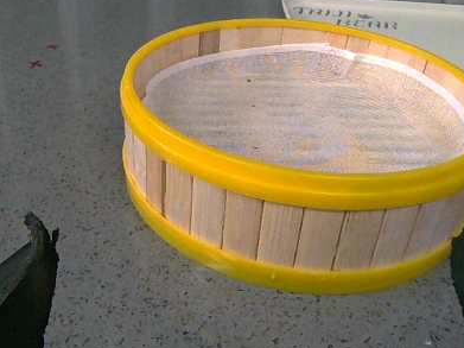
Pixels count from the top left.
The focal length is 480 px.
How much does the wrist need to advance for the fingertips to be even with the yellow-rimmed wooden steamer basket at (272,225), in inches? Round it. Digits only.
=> 4
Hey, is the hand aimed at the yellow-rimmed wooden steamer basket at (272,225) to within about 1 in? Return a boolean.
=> False
